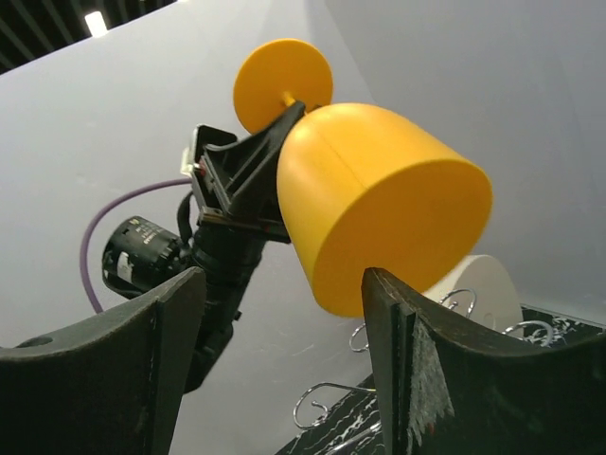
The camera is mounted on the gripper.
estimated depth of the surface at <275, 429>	86.6 centimeters.
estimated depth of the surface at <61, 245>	72.2 centimeters.
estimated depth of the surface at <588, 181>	59.5 centimeters.
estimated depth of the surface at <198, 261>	29.6 centimeters.
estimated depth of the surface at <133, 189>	75.8 centimeters.
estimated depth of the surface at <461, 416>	6.5 centimeters.
